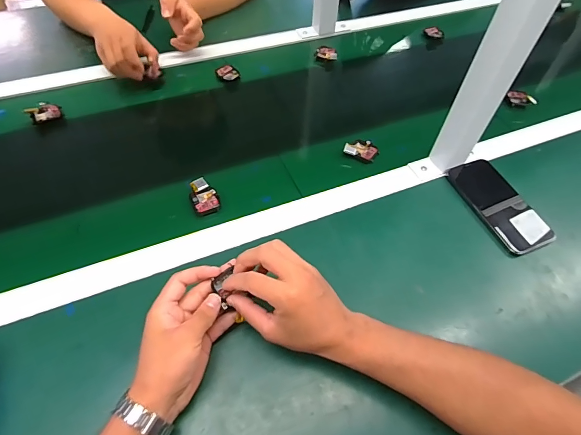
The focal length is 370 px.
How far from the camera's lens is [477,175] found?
545mm

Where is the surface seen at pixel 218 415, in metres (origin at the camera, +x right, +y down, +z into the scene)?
(-0.071, 0.195, 0.367)

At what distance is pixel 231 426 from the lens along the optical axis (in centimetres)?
36.4

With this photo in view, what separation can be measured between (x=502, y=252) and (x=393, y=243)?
0.469 ft

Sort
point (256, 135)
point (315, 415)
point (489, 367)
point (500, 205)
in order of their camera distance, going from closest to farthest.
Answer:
point (489, 367), point (315, 415), point (500, 205), point (256, 135)

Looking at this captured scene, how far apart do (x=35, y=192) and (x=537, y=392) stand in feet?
2.60

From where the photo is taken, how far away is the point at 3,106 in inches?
24.05

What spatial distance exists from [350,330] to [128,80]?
1.937 ft

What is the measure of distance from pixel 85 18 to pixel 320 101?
524 mm

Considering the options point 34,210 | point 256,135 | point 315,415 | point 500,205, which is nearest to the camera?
point 315,415

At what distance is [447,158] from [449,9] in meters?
0.36

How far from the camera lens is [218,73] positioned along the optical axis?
2.268 ft

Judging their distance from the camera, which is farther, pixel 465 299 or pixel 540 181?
pixel 540 181

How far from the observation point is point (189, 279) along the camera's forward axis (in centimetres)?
38.2

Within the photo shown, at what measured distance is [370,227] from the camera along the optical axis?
50.6 centimetres

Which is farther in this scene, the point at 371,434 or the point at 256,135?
the point at 256,135

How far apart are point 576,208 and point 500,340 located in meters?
0.25

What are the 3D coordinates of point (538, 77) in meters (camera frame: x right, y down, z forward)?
(0.875, -0.492, 1.271)

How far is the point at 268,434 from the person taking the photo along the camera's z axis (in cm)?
36.4

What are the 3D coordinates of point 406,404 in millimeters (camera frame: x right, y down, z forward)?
(118, 189, 372)

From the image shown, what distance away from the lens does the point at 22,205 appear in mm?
697

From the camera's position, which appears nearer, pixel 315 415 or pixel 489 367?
pixel 489 367

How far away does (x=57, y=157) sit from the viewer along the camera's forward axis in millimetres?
652
